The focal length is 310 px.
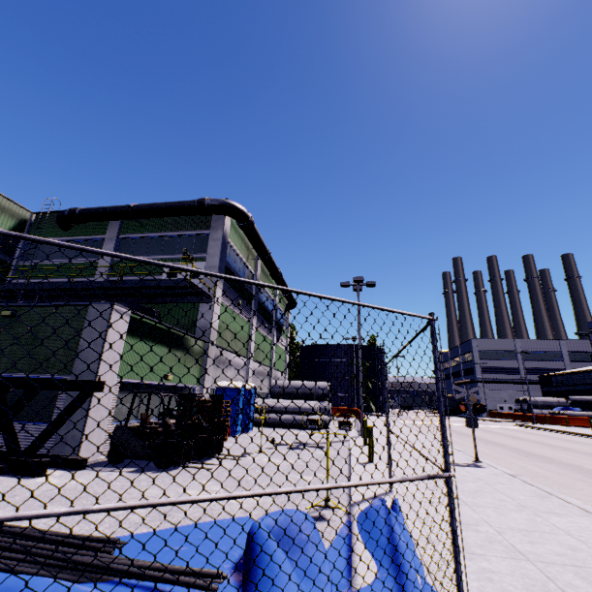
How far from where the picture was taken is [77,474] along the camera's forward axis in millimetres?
8484

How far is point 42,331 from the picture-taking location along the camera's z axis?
36.8 ft

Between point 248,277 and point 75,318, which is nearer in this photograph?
point 75,318

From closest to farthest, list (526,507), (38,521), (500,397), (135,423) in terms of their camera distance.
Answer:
(38,521) → (526,507) → (135,423) → (500,397)

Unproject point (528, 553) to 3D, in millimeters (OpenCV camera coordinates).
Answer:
(3491, 3869, 4736)

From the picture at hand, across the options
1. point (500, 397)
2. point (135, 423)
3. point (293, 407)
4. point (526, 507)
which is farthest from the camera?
point (500, 397)

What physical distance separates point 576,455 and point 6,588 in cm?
2302

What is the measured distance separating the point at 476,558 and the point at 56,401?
12163 mm

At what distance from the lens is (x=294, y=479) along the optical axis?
898 centimetres

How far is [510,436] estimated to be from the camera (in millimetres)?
25679

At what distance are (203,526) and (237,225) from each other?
1875 cm

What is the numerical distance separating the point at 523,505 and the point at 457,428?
28097 mm

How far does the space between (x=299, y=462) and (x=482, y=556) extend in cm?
751

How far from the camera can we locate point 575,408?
45133mm

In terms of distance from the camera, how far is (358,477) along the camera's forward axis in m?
8.91

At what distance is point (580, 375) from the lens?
4771 centimetres

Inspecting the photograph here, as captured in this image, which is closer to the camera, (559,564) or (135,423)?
(559,564)

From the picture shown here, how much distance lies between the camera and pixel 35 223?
78.5 feet

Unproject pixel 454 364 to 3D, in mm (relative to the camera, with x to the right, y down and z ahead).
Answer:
(38412, 16580, 75596)

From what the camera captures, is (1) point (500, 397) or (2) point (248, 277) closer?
(2) point (248, 277)

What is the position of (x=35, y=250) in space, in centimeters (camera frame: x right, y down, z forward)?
(-1885, -331, 2221)

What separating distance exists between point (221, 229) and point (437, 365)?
1918cm

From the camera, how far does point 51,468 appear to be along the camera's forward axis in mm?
8968
